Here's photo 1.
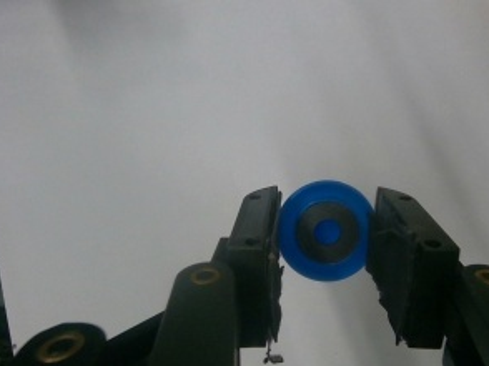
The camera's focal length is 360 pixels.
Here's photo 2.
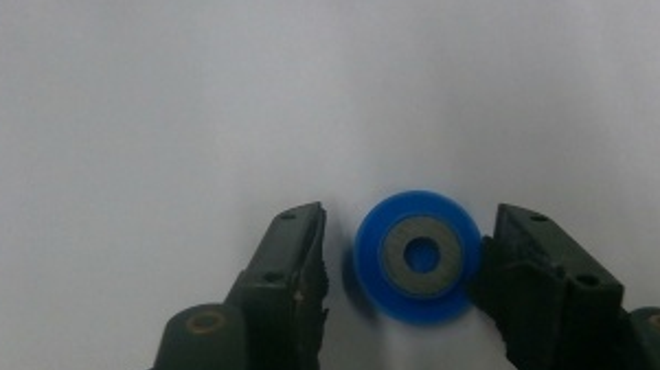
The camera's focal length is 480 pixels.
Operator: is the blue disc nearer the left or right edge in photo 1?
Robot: right
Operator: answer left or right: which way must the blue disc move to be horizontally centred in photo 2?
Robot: left
